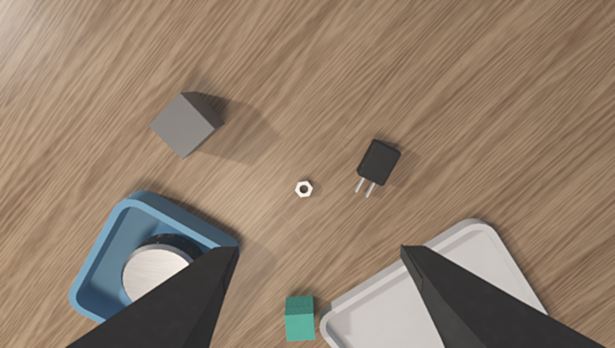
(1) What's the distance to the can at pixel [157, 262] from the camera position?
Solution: Approx. 36.7 centimeters
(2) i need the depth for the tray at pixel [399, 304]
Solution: Approx. 42.2 centimeters
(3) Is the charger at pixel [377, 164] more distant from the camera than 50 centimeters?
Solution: No
